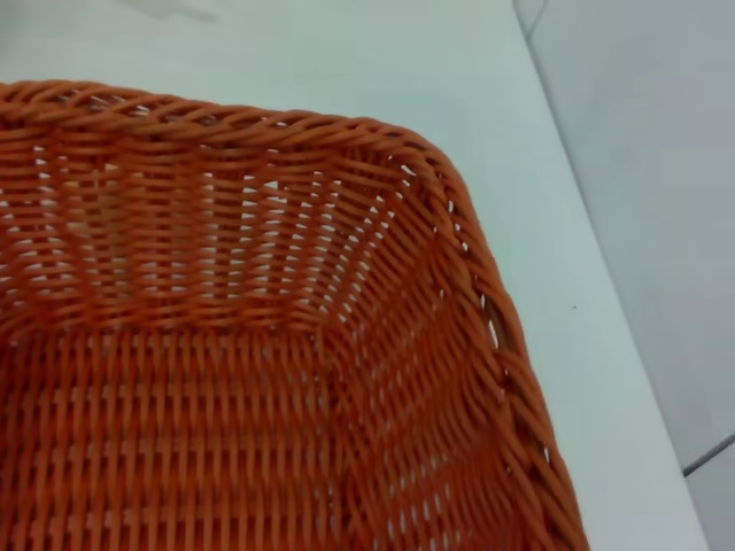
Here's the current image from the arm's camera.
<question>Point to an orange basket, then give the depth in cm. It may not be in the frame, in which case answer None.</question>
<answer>(230, 380), 27.9 cm</answer>
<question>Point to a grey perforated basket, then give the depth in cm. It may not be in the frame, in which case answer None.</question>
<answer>None</answer>
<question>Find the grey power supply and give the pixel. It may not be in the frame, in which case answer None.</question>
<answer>None</answer>
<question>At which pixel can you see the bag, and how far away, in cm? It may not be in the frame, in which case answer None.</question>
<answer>None</answer>
